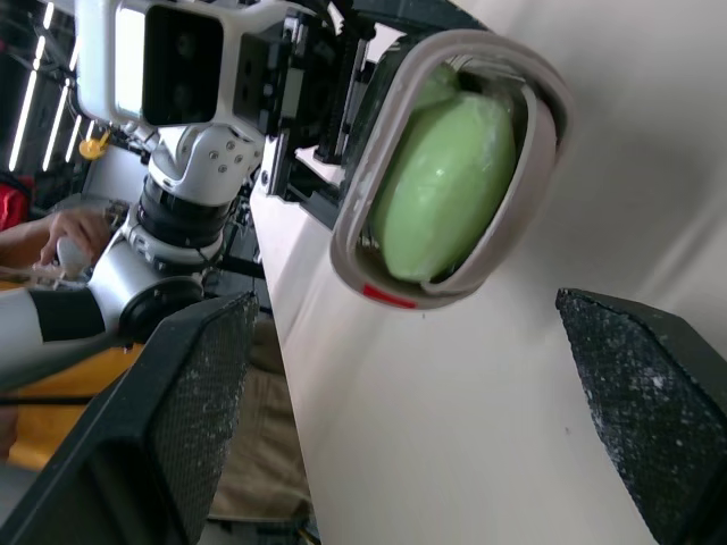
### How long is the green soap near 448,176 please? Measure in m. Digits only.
0.047

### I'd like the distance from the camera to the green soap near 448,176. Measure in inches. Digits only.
3.9

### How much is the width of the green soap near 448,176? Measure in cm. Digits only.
2.8

